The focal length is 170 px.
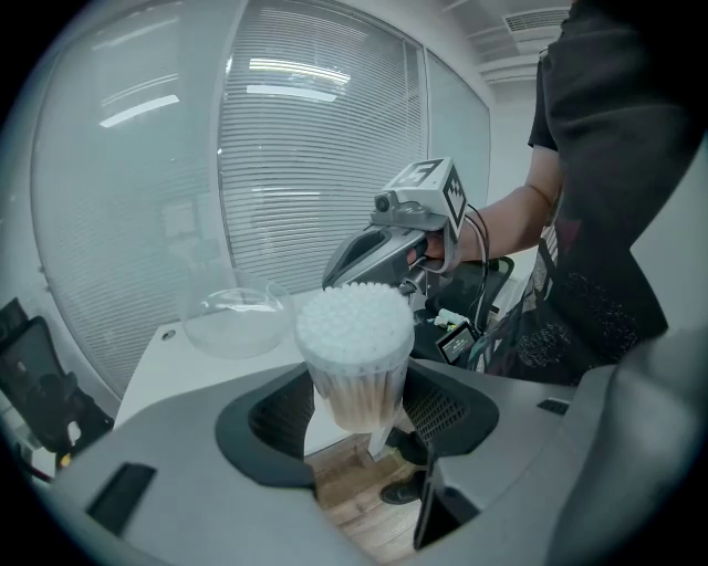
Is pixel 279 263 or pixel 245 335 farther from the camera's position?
pixel 279 263

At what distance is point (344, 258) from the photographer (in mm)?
175

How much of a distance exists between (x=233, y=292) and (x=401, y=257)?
69.8 centimetres

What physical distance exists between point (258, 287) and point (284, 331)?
27.0cm

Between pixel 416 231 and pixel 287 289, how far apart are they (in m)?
0.688

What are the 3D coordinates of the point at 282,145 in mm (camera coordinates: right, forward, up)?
(-274, 494, 518)

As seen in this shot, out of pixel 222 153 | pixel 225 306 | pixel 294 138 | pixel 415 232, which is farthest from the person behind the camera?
pixel 225 306

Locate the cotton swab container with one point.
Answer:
(357, 356)

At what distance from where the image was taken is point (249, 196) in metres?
0.515

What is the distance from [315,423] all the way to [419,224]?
1.272 feet

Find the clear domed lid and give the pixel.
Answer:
(236,321)

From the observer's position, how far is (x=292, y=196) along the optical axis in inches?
23.40

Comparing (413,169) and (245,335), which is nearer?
(413,169)

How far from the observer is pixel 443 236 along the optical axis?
6.56 inches

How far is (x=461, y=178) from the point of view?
1063 millimetres

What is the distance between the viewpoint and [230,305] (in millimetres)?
610

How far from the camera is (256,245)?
0.596 m

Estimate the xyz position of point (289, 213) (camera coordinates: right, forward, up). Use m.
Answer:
(-0.265, 0.615, 0.276)

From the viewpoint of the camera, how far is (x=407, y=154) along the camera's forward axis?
2.513 ft
